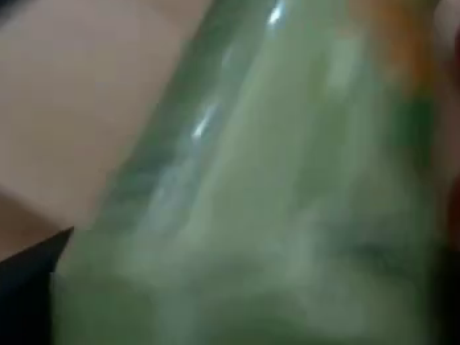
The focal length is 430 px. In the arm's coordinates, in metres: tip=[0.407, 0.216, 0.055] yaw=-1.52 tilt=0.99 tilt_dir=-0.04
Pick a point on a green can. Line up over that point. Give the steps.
Green can: at (280, 185)
Spot straight below the gripper: (243, 250)
Gap right in the image ≈ 0.000 m
Gap up in the image ≈ -0.003 m
Image right, in the arm's axes = (cos(yaw), sin(yaw)) = (cos(-1.52), sin(-1.52)) = (0.051, -0.999)
Image up, in the arm's axes = (-sin(yaw), cos(yaw)) = (0.999, 0.051)
Move = gap right · image right + gap up · image up = 0.000 · (0.051, -0.999) + (-0.003) · (0.999, 0.051) = (-0.003, 0.000) m
Target = tip + move = (0.407, 0.216) + (-0.003, 0.000) = (0.404, 0.216) m
Distance to move = √((-0.003)² + 0.000²) = 0.003 m
Lined up before the move (within 0.02 m)? 0.003 < 0.02, so yes
